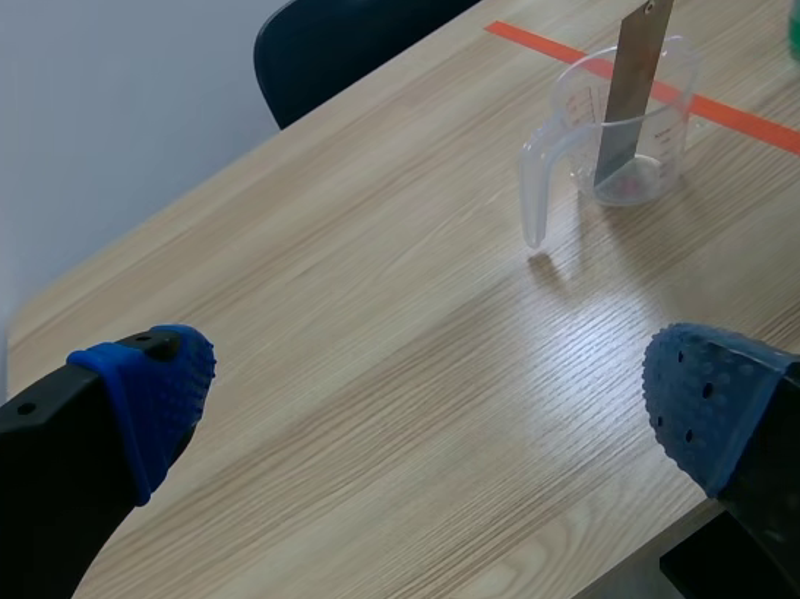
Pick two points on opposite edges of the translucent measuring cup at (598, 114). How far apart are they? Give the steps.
Physical span ≈ 10.9 cm
Edge pixels: (577, 63), (634, 203)
Apparent span = sqrt((634 - 577)^2 + (203 - 63)^2) = 151 px
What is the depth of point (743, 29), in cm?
49.3
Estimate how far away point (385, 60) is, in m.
0.770
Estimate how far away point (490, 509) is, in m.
0.323
